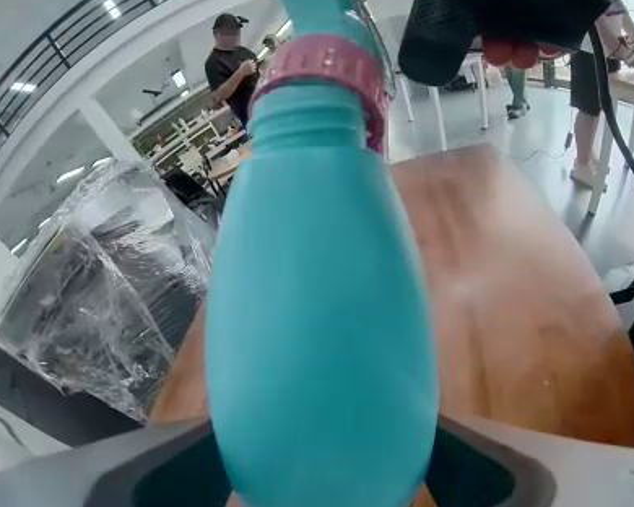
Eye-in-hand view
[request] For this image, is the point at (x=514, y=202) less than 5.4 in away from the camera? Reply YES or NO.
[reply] NO
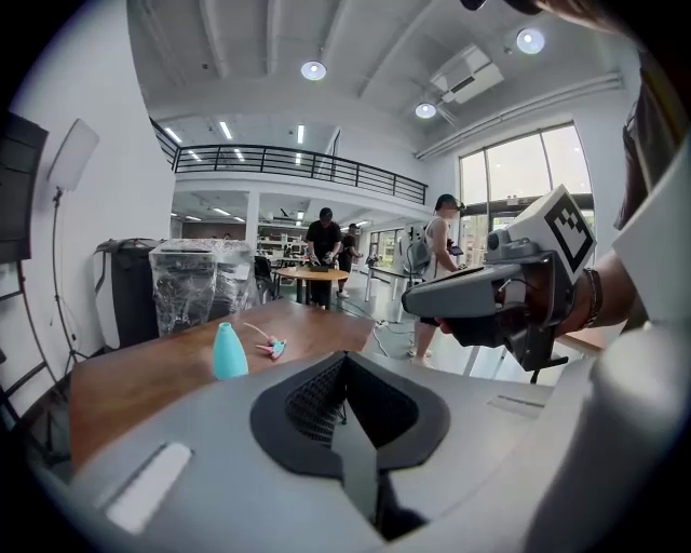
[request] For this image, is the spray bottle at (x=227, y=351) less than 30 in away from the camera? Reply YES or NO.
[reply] YES
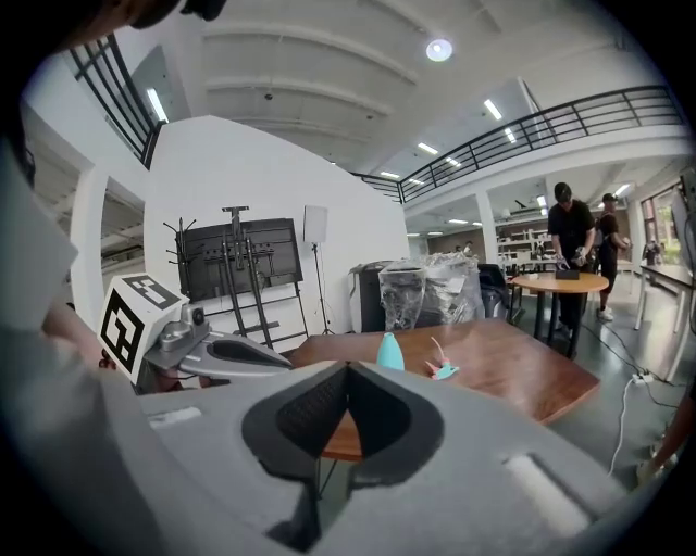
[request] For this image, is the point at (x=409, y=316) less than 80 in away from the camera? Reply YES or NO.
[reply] YES
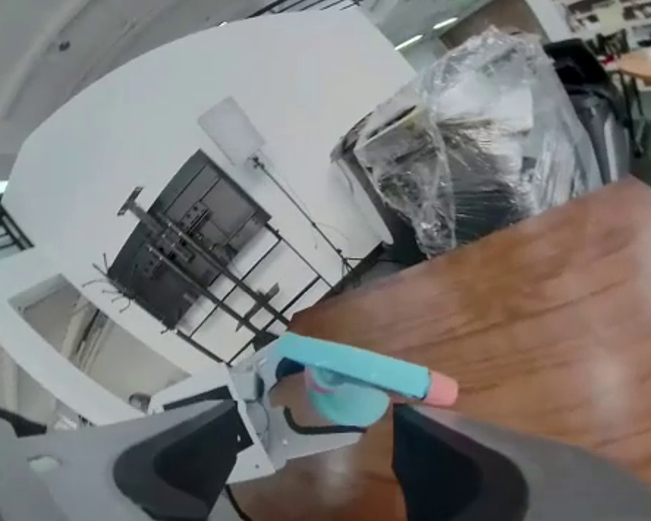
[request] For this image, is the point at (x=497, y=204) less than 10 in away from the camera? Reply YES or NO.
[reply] NO
